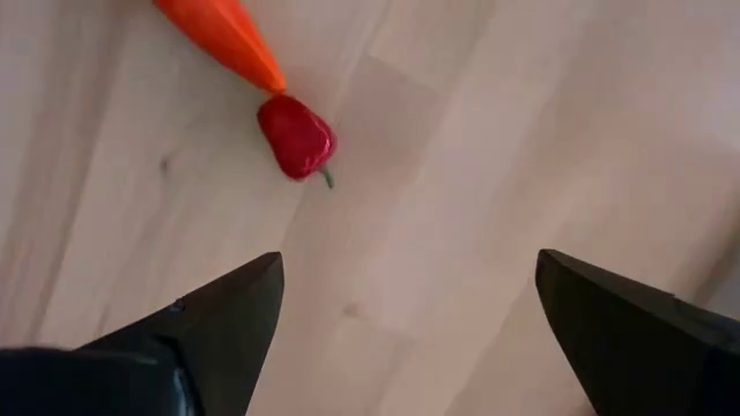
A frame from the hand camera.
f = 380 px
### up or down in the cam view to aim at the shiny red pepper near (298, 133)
up

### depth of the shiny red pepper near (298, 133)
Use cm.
roughly 16 cm

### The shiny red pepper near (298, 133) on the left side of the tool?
yes

